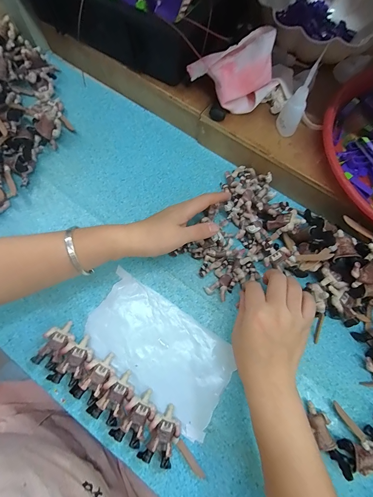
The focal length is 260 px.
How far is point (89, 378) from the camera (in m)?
0.308
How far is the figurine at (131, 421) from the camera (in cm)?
30.8
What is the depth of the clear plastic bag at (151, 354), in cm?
34.0
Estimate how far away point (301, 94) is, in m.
0.327
